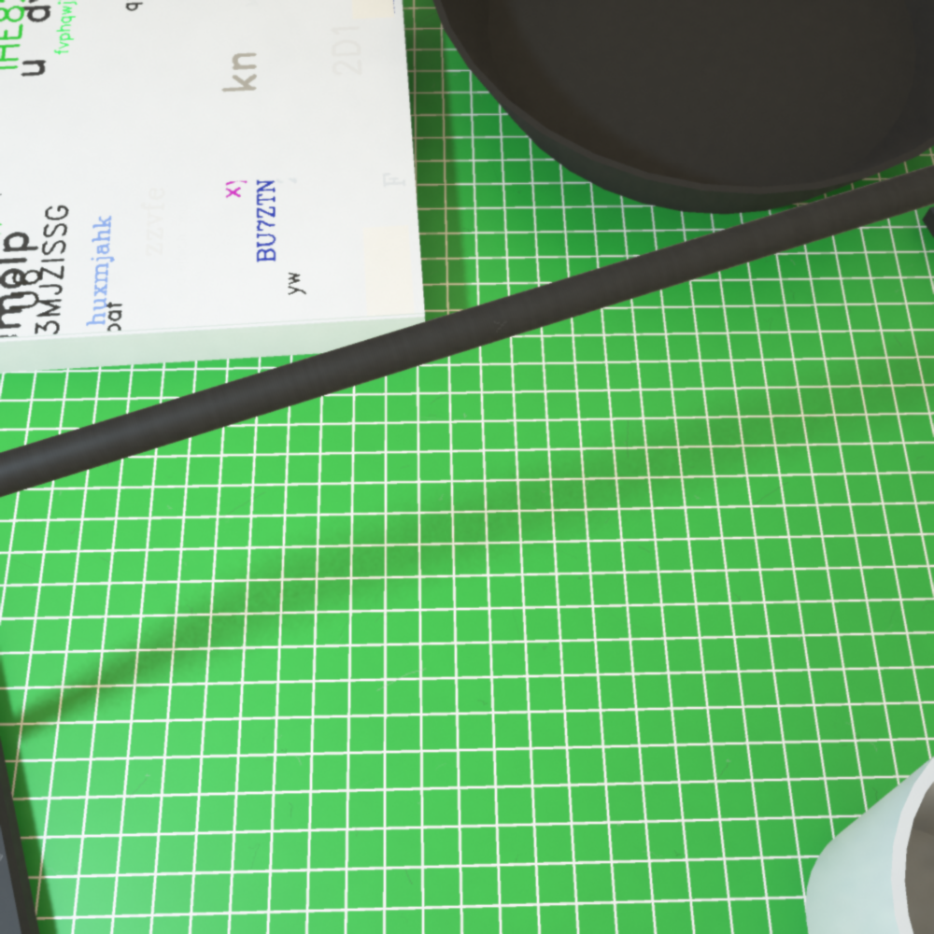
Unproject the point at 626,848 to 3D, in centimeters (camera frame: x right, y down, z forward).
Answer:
(5.1, 12.1, 35.5)

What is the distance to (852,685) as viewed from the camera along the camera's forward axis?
1.236 feet

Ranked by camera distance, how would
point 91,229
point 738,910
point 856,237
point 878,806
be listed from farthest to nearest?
point 856,237, point 91,229, point 738,910, point 878,806

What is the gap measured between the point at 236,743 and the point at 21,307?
175 mm

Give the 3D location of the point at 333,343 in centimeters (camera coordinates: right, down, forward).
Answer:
(-5.0, -4.6, 41.8)

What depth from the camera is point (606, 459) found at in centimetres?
40.8

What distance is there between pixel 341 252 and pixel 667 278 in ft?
0.68

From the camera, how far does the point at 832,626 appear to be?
1.262 feet

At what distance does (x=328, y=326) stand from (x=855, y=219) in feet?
0.70

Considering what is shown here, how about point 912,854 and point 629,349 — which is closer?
point 912,854

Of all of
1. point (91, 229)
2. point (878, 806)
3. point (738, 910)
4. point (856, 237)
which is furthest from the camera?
point (856, 237)

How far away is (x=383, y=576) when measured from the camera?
0.39m

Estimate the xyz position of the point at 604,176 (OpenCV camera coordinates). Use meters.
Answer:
(0.053, -0.111, 0.429)

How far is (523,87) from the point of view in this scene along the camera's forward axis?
472 mm

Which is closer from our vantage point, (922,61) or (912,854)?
(912,854)

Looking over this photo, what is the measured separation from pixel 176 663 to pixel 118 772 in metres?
0.04

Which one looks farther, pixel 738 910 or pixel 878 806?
pixel 738 910

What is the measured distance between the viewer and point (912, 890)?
1.139 feet

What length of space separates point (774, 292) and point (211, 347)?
0.22 metres

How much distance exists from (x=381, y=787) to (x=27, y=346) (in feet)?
0.66

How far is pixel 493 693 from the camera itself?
374 mm

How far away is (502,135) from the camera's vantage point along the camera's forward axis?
467 mm

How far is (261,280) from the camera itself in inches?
16.12
